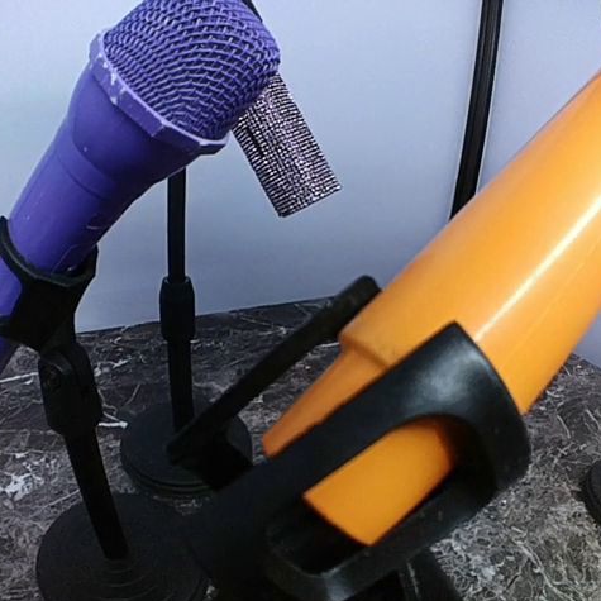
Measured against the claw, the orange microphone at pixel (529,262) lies right.
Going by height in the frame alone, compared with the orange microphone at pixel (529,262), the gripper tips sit lower.
